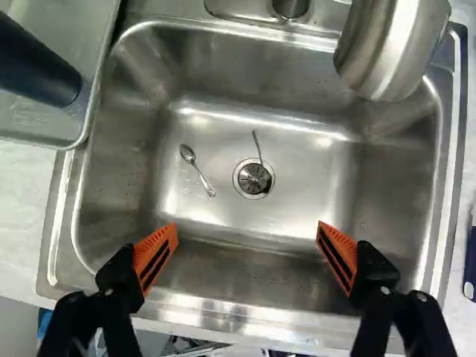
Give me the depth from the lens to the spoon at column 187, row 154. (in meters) Around 0.471 meters.
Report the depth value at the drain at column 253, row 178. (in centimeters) I'd say 48.2 centimeters.
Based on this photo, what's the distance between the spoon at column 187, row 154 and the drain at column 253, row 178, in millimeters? 187 millimeters
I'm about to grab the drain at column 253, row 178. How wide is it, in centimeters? That'd be about 11.1 centimeters.
